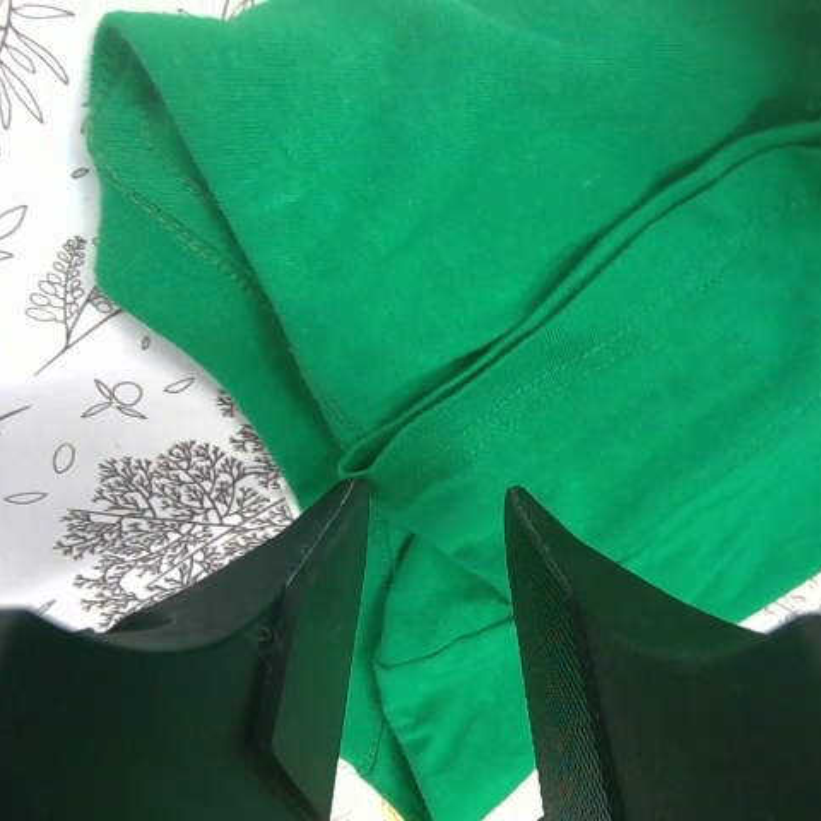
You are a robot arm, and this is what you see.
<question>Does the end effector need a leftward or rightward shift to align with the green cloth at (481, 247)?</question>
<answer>right</answer>
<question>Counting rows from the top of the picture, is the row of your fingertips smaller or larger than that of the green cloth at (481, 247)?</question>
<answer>larger</answer>
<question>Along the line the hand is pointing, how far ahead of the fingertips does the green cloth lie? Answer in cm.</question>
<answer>3.6</answer>
